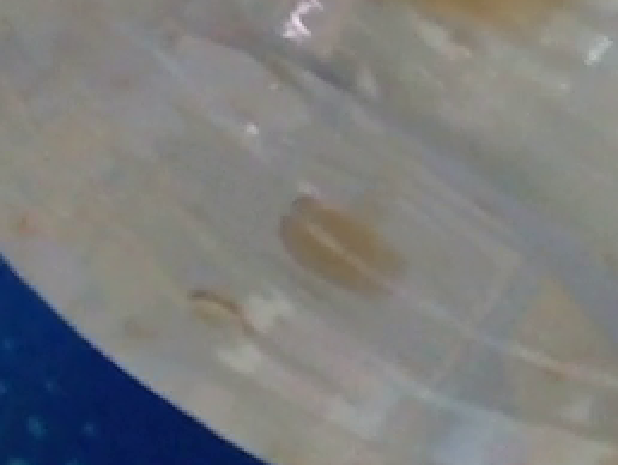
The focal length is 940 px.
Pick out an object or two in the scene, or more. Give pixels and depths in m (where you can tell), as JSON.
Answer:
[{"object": "blue label", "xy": [159, 459], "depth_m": 0.061}, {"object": "cropped bottle", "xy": [422, 159]}]

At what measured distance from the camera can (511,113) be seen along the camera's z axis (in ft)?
0.301

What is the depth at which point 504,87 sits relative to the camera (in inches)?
3.61

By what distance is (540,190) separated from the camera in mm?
92

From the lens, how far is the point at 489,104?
3.60 inches

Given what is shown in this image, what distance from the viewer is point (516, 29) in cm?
9.1

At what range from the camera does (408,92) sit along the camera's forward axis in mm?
89
